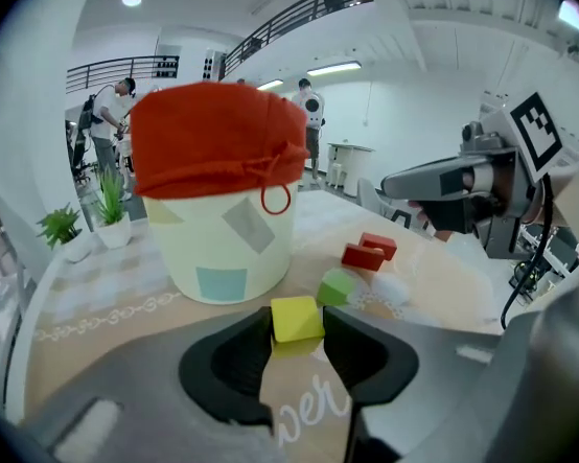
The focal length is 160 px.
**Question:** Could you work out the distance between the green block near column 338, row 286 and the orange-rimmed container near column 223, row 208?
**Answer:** 13.3 cm.

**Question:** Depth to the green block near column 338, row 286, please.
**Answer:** 15.7 cm.

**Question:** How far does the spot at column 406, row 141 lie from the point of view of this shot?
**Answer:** 213.5 cm.

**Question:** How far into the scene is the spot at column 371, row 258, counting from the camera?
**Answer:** 21.9 cm.

